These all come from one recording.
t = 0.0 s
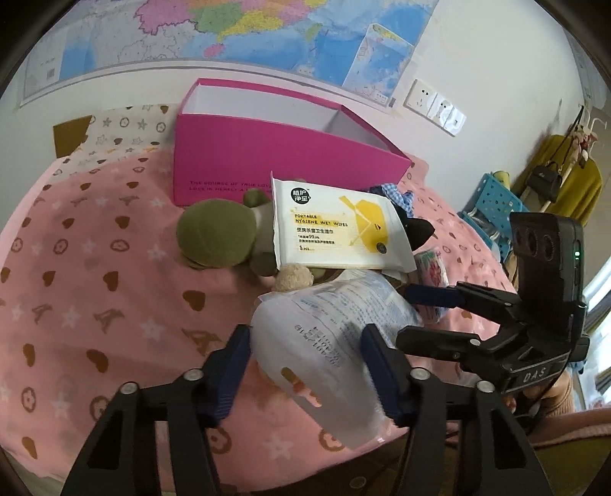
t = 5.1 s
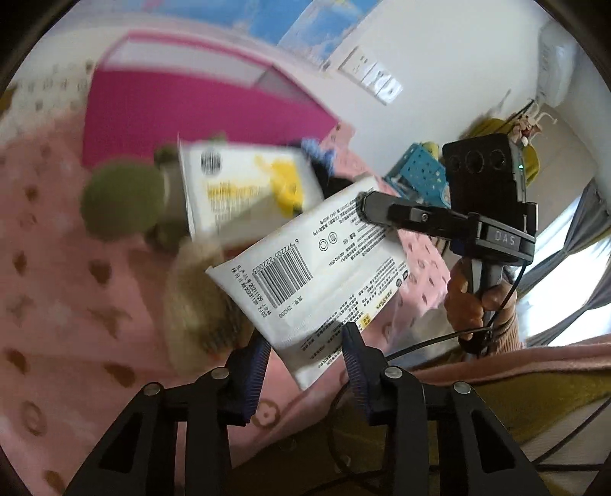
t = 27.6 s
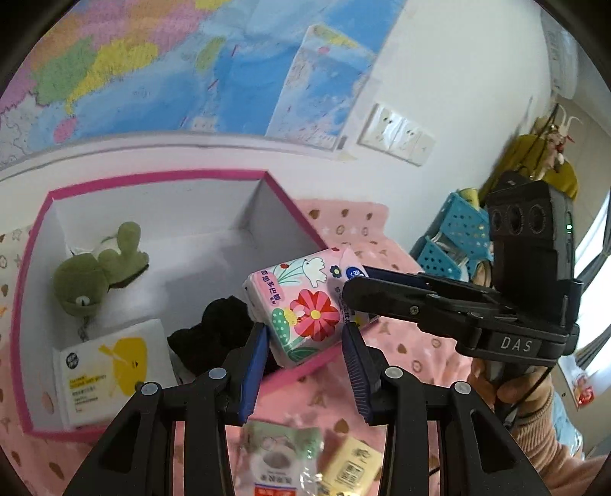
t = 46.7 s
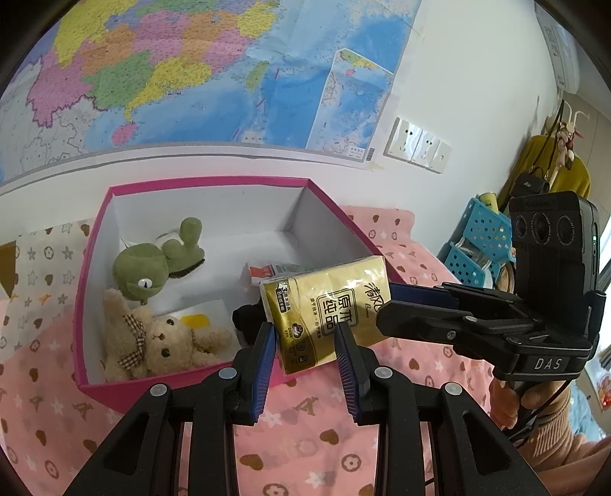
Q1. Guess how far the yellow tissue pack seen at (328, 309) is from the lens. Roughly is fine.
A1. 5 inches

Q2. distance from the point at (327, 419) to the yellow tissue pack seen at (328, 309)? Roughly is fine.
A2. 6 inches

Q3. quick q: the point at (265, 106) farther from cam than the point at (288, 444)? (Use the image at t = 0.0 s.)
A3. yes

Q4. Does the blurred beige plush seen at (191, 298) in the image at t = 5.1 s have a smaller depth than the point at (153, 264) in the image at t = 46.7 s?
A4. yes

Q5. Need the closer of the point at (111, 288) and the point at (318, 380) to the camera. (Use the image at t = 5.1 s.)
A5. the point at (111, 288)

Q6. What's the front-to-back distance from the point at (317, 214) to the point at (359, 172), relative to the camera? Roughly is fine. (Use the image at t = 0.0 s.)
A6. 3 inches

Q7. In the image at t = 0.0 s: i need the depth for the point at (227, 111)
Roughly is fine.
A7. 13 inches

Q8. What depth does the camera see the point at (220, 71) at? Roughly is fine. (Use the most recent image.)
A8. 8 inches

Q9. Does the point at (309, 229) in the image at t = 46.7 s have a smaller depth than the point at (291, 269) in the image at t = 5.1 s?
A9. no

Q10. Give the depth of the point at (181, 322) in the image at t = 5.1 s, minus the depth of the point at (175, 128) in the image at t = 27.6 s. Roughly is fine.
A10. -4 inches

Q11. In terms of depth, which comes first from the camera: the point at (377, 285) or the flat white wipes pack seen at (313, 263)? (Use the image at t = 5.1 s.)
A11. the flat white wipes pack seen at (313, 263)

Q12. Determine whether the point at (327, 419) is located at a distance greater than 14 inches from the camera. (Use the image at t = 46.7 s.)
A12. no

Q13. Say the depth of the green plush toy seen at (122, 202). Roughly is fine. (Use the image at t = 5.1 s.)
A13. 4 inches

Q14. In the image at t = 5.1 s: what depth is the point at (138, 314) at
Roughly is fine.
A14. 4 inches

